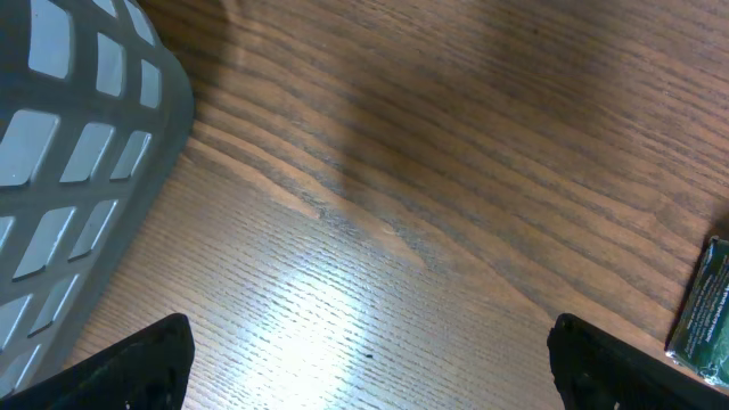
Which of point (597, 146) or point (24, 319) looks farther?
point (597, 146)

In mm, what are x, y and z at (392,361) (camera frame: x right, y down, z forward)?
(13, 83, 197)

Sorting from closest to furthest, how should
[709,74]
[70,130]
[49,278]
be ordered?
[70,130] → [49,278] → [709,74]

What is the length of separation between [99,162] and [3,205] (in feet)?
0.111

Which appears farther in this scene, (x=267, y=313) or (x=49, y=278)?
(x=267, y=313)

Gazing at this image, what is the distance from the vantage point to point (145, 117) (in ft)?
0.487

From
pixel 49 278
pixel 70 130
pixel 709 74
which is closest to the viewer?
pixel 70 130

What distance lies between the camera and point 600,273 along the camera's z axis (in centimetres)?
18.4

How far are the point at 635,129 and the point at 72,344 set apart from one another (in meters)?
0.324

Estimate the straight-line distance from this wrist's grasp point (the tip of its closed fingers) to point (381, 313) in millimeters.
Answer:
104

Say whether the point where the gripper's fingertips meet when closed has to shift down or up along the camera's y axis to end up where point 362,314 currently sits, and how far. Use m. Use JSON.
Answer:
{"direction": "down", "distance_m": 0.024}

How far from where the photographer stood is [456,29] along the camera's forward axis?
7.26 inches

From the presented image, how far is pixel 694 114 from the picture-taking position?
0.578 ft

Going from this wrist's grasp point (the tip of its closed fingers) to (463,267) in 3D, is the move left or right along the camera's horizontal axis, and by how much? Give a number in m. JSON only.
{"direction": "right", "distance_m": 0.050}

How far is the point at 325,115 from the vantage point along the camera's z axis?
19.3 cm

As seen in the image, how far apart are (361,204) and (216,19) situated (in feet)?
0.410

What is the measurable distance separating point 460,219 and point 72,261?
0.589ft

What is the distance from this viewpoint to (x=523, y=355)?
190mm

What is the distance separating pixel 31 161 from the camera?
0.346 feet

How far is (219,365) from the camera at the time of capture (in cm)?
20.6

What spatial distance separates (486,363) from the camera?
192 mm

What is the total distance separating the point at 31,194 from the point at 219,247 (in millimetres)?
96

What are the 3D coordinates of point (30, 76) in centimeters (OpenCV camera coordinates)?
(-8.7, -3.3, 9.4)

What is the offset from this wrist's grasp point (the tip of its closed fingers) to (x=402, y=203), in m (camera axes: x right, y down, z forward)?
(0.019, -0.035, 0.096)

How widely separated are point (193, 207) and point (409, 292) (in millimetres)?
126

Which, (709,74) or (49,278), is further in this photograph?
(709,74)

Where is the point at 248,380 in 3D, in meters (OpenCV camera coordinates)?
(-0.067, 0.098, 0.205)
